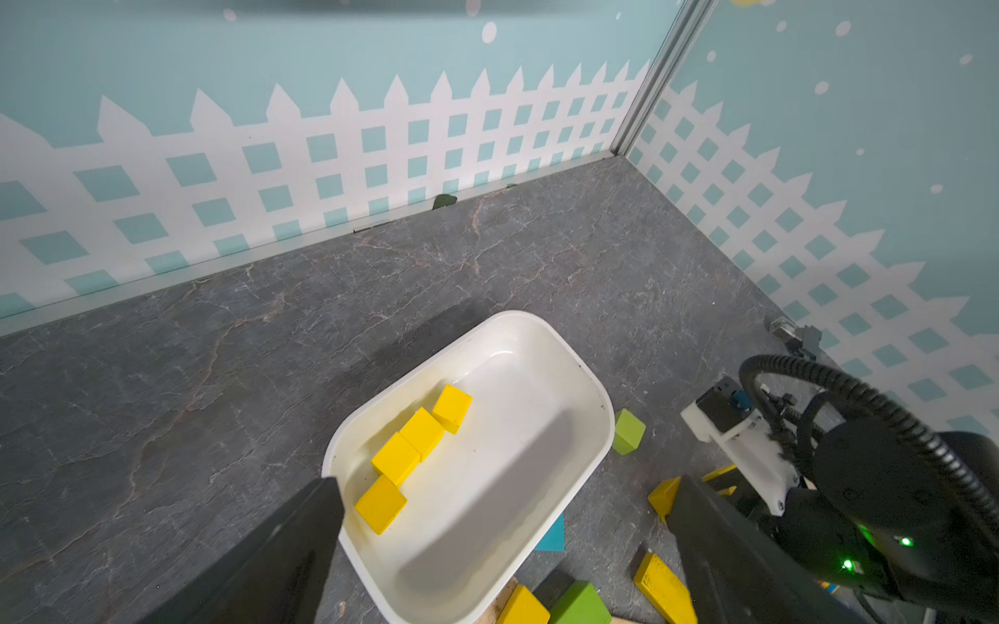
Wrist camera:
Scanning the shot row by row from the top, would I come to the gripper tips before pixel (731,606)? Yes.
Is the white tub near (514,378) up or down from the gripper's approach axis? Go down.
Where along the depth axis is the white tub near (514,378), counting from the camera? Close to 399 millimetres.
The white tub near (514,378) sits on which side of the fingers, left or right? right
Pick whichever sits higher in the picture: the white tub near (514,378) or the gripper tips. In the picture, the white tub near (514,378) appears higher than the gripper tips.
